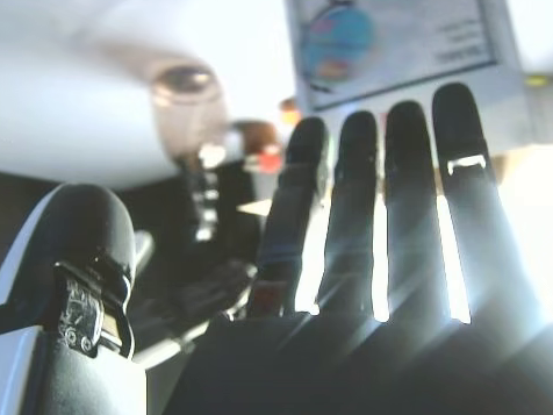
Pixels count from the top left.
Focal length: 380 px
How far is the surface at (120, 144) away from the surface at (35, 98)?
Around 0.188 m, point to point.

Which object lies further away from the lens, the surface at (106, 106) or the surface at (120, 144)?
The surface at (120, 144) is the more distant one.

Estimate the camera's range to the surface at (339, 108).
Around 0.249 m.

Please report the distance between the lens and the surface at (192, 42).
Estimated at 0.369 m.

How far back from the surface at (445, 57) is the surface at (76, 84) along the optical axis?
Close to 0.234 m.

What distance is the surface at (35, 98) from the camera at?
0.485 m, roughly.

